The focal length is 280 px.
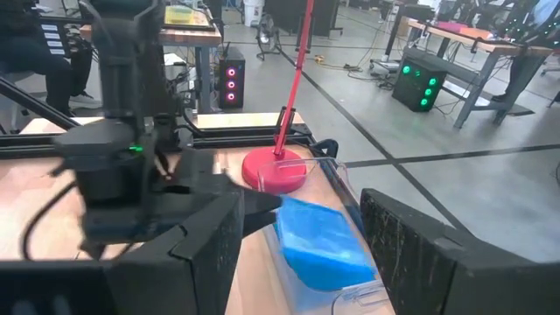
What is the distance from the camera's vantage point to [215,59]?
2.654 meters

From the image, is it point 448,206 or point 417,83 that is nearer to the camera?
point 448,206

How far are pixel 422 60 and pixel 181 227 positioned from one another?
3.711m

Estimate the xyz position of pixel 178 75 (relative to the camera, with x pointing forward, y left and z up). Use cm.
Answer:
(249.6, 89.3, 72.0)

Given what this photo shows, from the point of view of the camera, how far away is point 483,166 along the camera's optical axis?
2.463m

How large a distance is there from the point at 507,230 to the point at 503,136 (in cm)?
165.9

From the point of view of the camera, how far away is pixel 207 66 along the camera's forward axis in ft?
6.329

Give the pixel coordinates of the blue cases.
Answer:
[323,243]

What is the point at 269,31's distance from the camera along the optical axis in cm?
464.9

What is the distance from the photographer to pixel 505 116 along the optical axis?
3450 millimetres

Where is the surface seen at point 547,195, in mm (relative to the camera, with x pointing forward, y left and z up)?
(2204, -2112, -303)

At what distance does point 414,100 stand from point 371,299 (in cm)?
331.5

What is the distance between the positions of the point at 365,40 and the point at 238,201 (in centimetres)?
566.7

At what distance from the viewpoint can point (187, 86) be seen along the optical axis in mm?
2369

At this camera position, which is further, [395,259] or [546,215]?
[546,215]

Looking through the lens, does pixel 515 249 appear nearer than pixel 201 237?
No

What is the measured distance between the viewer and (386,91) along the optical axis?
3.799 metres

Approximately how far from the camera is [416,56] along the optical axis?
10.807 ft
